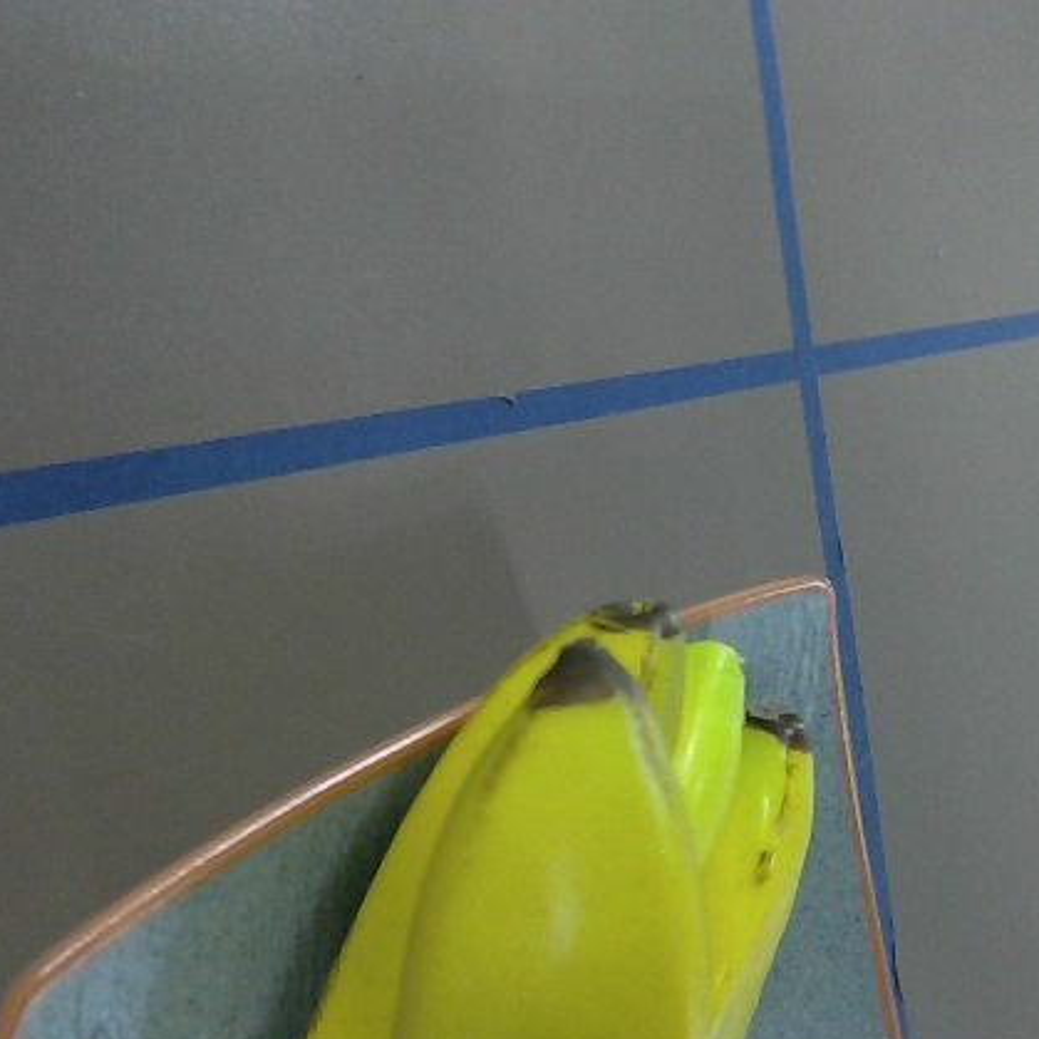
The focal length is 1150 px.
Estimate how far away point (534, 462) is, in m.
0.306
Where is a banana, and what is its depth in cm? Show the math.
Pixel: (551, 1030)
Opposite edges: (417, 915), (702, 915)
Apparent size = 702 − 417 = 285 px
True size ≈ 3.5 cm
Distance = focal length × true size ÷ apparent size = 1150 × 3.5 ÷ 285 = 14.1 cm
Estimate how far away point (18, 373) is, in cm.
22.3
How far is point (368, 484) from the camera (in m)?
0.273
